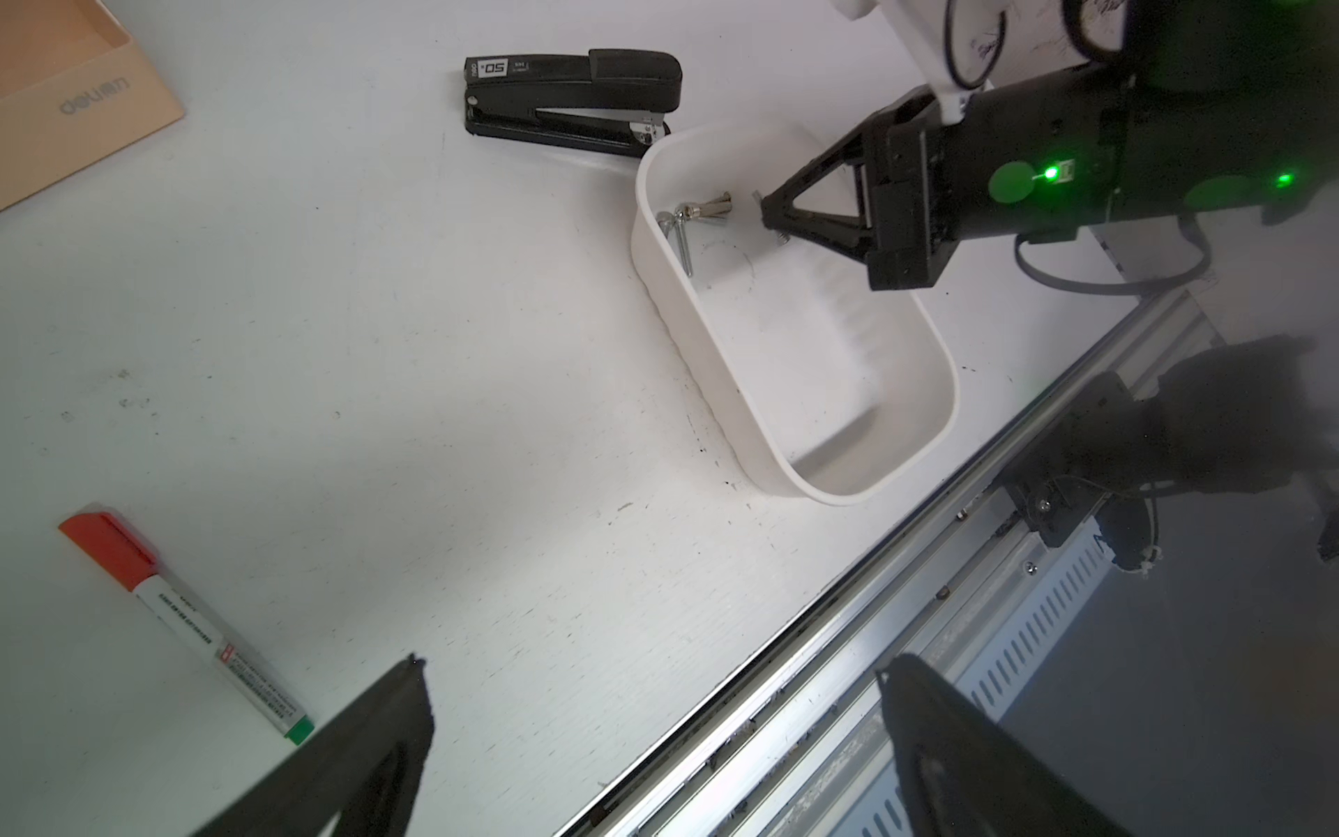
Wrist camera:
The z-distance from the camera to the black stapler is thirty-two centimetres.
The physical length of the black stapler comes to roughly fourteen centimetres.
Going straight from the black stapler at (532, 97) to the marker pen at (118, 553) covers thirty-three centimetres.
